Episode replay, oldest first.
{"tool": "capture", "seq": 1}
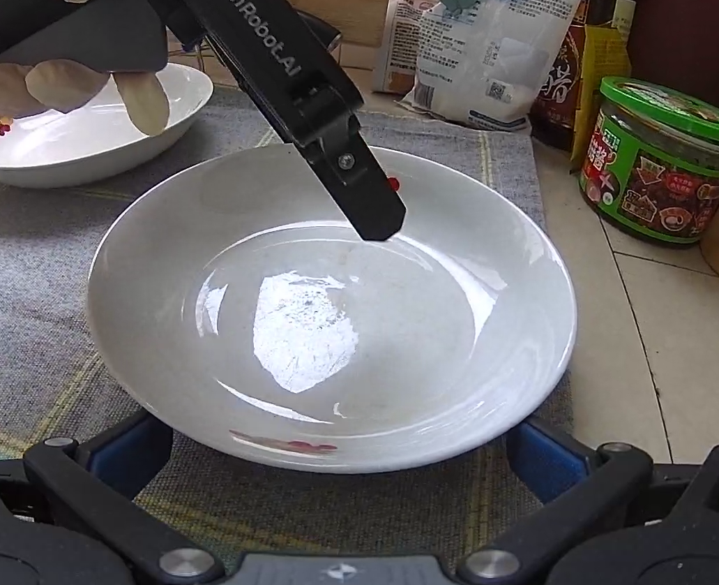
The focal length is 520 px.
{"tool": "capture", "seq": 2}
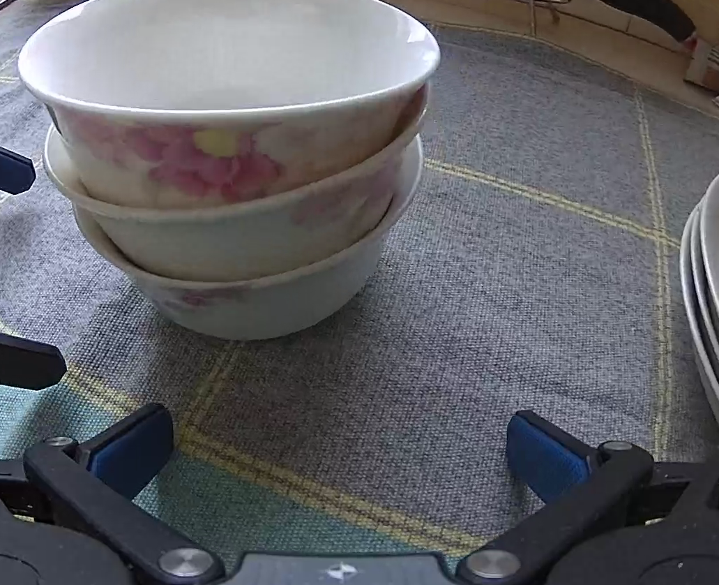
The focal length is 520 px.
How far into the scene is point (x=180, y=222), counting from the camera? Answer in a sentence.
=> It's about 0.103 m away.
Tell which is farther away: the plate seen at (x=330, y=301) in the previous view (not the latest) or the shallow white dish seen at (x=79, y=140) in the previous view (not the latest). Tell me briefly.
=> Farther: the shallow white dish
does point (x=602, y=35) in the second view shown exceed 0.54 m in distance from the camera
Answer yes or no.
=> no
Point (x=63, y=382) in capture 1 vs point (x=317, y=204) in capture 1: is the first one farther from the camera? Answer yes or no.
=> no
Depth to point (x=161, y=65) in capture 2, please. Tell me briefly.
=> Looks like 0.155 m.
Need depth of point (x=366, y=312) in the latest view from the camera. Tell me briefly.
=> Somewhere near 0.180 m.
